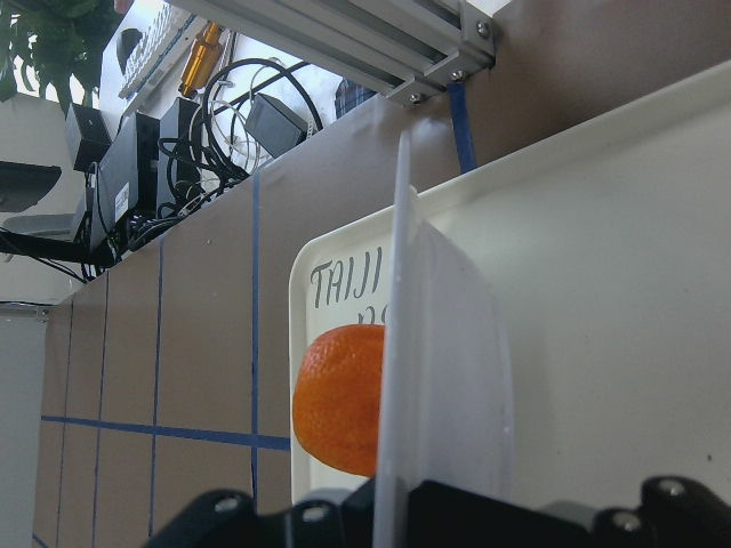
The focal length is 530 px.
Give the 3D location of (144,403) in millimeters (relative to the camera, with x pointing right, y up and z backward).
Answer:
(-276, -160, -655)

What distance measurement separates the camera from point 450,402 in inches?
6.57

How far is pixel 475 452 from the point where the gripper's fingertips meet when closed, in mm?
30

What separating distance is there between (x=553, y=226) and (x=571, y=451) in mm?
101

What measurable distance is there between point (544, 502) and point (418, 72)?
8.86 inches

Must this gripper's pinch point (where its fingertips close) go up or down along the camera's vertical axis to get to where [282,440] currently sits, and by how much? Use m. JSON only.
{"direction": "down", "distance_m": 0.070}

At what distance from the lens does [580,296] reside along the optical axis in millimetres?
234

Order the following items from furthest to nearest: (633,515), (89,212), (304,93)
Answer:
(89,212), (304,93), (633,515)

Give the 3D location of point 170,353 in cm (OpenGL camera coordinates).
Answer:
(-22.4, -9.0, -60.4)

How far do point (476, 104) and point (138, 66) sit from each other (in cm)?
87.2

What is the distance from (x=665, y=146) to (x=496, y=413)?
128 mm

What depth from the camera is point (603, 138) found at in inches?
9.12

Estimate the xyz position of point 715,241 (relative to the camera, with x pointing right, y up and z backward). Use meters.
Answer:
(0.129, 0.012, -0.197)

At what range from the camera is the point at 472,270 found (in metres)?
0.217

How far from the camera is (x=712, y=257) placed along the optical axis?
0.647ft

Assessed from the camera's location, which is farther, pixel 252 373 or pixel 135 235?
pixel 135 235

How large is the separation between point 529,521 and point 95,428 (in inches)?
33.83

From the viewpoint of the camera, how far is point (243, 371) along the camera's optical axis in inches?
18.48

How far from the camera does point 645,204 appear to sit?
0.217 meters

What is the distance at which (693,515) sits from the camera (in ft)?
0.342

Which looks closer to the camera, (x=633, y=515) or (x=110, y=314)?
(x=633, y=515)

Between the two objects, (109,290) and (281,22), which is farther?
(109,290)

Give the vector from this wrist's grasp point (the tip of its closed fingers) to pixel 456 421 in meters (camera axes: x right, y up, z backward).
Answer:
(0.016, 0.011, -0.007)

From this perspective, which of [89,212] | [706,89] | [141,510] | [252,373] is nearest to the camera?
[706,89]

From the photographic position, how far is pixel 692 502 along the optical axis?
107mm

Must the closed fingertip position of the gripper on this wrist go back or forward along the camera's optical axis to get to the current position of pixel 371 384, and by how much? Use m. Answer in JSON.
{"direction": "forward", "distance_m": 0.073}

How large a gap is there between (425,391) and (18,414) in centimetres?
127.3
